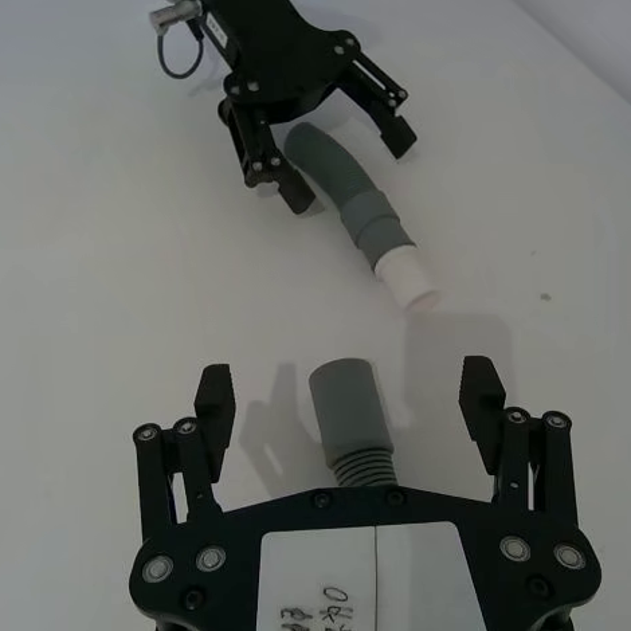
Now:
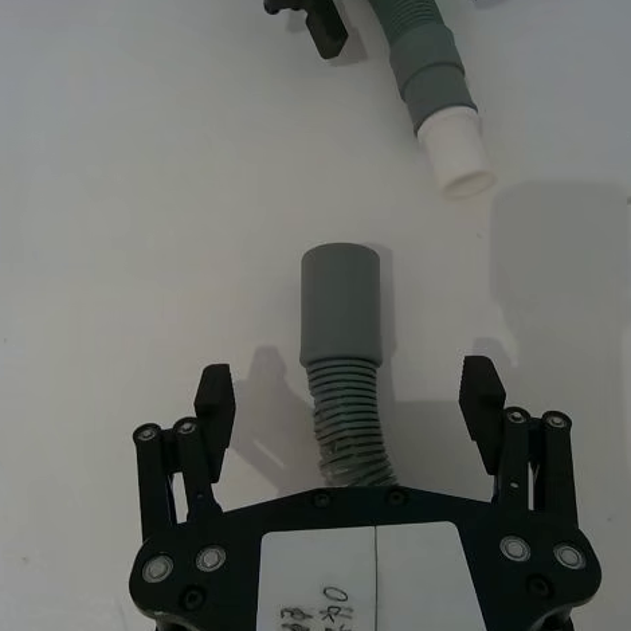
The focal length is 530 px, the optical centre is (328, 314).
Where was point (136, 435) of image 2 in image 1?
on the gripper
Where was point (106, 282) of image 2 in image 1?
[122, 423]
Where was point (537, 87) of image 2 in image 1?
[453, 225]
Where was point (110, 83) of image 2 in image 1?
[102, 252]
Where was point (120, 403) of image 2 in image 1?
hidden
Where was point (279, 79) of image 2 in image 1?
[252, 237]
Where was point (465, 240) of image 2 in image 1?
[427, 344]
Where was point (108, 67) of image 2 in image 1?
[98, 239]
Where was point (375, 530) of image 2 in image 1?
on the gripper
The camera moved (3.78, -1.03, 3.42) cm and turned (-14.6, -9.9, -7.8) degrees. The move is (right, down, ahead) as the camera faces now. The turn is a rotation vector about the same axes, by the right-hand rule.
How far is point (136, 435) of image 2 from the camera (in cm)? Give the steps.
In image 1: it moves with the camera, so can't triangulate
Estimated depth ≈ 14.8 cm
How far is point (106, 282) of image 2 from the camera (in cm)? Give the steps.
In image 1: (122, 423)
Lens distortion: small
With the camera's turn undone = (122, 423) rotated by (14.6, 9.9, 7.8) degrees = (221, 263)
Parallax in x = 221 − 106 = 115 px
Pixels from centre = 221 − 328 = -107 px
Depth = (focal length × move right − pixels from centre × move ahead) ÷ parallax = (530 × 3.78 − (-107) × 3.42) ÷ 115 = (2003.4 − (-365.94)) ÷ 115 = 2369.34 ÷ 115 = 20.6 cm
